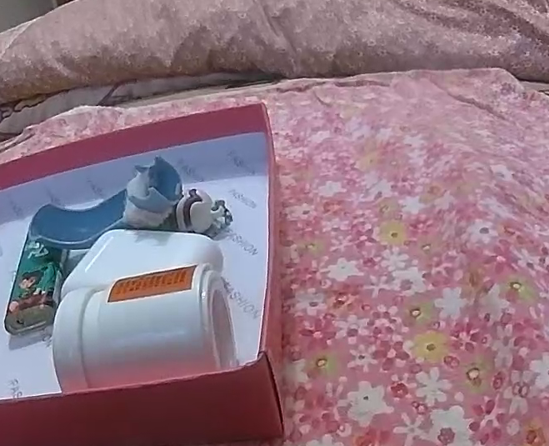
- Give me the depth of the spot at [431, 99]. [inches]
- Roughly 17 inches from the viewpoint.
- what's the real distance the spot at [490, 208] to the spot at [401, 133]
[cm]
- My estimate is 9 centimeters.
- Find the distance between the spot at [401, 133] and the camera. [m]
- 0.26 meters or so.
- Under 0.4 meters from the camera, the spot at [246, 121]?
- Yes
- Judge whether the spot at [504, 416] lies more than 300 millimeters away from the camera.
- No
